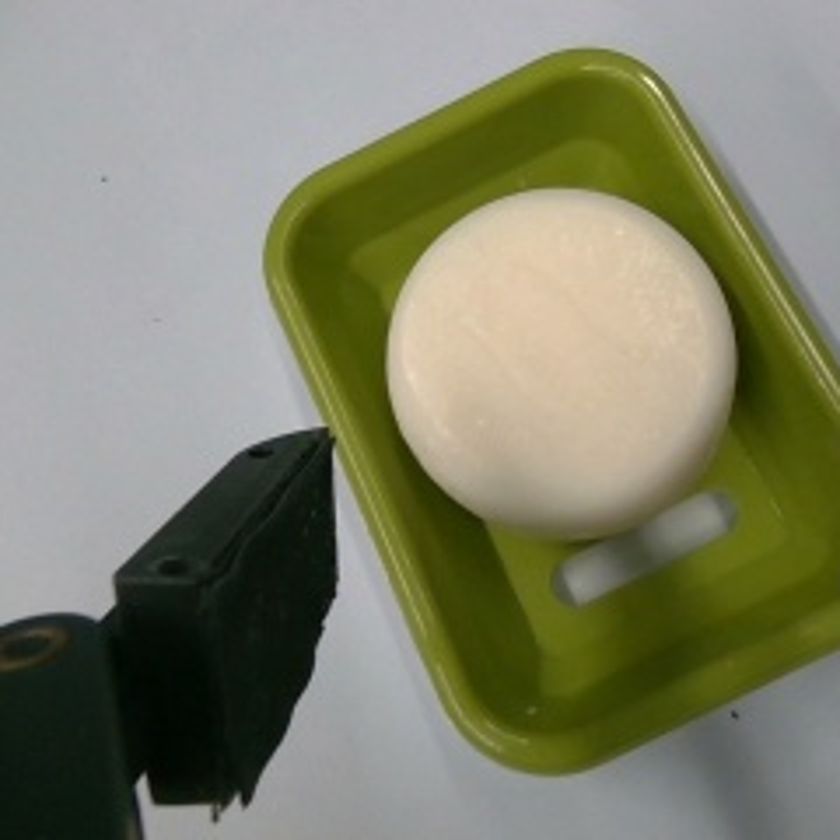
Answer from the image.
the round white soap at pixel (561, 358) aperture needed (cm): 6.0
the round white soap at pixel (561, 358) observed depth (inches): 5.3
